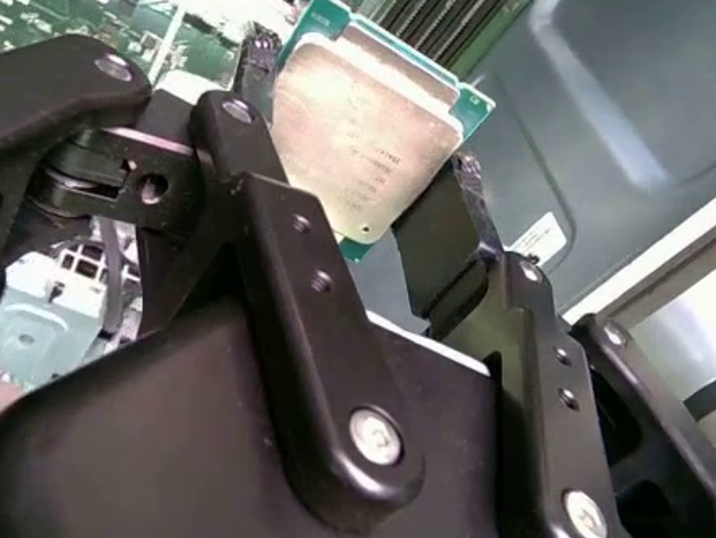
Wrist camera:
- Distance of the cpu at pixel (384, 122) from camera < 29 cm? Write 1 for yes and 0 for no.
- 1
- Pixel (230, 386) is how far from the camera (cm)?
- 7.2 cm.
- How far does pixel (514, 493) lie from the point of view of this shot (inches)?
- 3.1 in.
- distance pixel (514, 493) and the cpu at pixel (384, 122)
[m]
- 0.088 m.
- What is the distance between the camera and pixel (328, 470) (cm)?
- 6.3 cm.
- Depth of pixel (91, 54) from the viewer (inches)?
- 4.0 in.
